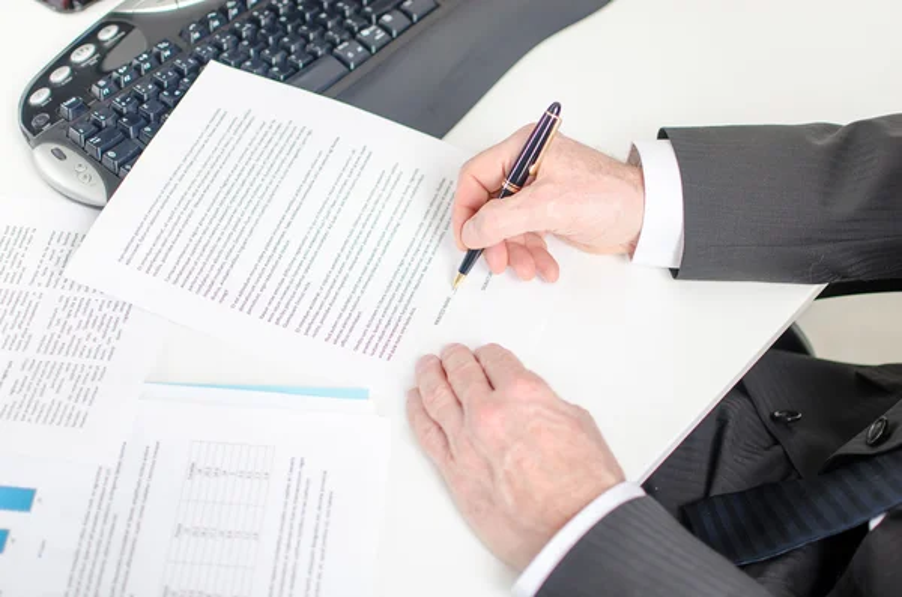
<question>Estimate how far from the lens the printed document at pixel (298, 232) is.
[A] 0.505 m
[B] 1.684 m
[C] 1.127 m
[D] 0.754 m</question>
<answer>[D] 0.754 m</answer>
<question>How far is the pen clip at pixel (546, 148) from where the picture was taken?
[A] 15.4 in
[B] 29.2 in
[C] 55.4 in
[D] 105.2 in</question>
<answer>[B] 29.2 in</answer>
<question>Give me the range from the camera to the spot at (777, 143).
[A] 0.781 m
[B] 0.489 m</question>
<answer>[A] 0.781 m</answer>
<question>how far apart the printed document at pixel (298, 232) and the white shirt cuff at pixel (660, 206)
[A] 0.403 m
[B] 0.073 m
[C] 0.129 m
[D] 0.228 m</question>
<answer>[D] 0.228 m</answer>
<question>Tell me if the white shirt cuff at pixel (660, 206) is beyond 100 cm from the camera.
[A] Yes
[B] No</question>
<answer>[B] No</answer>
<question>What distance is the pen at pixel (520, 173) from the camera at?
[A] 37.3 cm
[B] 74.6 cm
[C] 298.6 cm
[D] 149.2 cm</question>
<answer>[B] 74.6 cm</answer>
